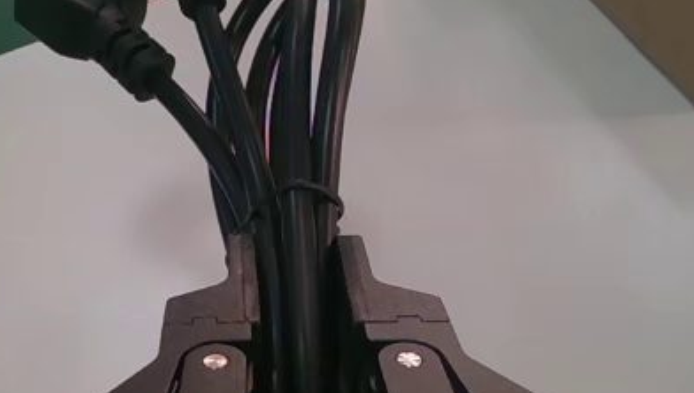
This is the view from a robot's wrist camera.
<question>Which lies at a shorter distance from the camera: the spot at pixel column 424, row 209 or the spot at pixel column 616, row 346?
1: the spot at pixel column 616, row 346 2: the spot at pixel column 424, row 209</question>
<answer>1</answer>
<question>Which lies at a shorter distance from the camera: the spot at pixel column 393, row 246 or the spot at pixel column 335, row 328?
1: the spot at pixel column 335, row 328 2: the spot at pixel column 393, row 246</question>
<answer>1</answer>
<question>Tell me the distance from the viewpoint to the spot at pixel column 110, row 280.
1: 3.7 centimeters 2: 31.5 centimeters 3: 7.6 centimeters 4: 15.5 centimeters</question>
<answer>2</answer>
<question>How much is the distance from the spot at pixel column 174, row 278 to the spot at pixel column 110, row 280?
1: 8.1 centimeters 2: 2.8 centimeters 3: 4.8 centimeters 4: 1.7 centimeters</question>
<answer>2</answer>
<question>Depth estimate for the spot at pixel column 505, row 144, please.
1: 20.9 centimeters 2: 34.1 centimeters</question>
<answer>2</answer>
